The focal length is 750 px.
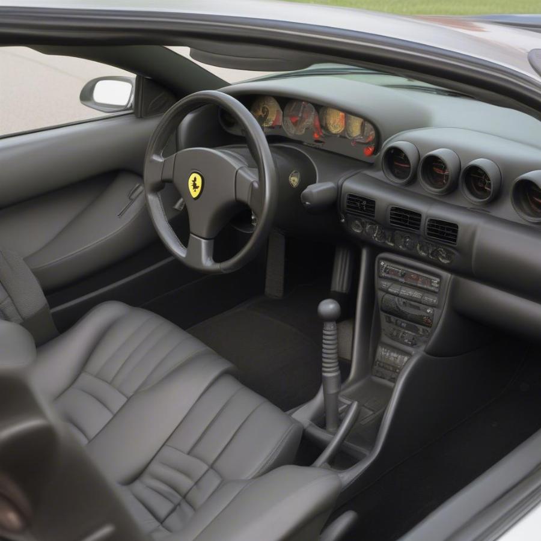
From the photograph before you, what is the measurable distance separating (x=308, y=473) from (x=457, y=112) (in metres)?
1.32

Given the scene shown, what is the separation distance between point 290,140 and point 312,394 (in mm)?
922

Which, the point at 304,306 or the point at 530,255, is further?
the point at 304,306

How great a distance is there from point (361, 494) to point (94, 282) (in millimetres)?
1197

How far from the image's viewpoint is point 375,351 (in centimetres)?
248

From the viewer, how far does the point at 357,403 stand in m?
2.28

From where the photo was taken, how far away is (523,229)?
1900mm

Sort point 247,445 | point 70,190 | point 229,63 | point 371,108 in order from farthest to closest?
point 70,190 → point 371,108 → point 247,445 → point 229,63

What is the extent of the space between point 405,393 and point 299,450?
36cm

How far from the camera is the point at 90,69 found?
2633 millimetres

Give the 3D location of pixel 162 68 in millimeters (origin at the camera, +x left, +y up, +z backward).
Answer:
(373, 697, -2588)

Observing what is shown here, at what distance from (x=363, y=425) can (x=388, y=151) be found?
838 mm

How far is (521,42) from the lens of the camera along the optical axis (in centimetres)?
128

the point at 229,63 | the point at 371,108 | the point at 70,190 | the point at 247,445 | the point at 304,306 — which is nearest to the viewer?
the point at 229,63

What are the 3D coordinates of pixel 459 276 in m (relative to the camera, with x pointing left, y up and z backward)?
(-0.54, -0.02, -2.16)

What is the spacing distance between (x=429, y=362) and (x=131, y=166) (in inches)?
49.7

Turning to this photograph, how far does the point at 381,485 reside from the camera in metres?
2.24

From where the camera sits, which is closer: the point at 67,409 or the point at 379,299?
the point at 67,409

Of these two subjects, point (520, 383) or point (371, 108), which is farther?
point (520, 383)

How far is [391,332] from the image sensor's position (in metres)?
2.41

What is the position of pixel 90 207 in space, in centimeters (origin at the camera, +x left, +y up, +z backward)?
(65, 23, -270)

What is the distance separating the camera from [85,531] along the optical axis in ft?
2.96

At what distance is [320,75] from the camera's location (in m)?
2.54
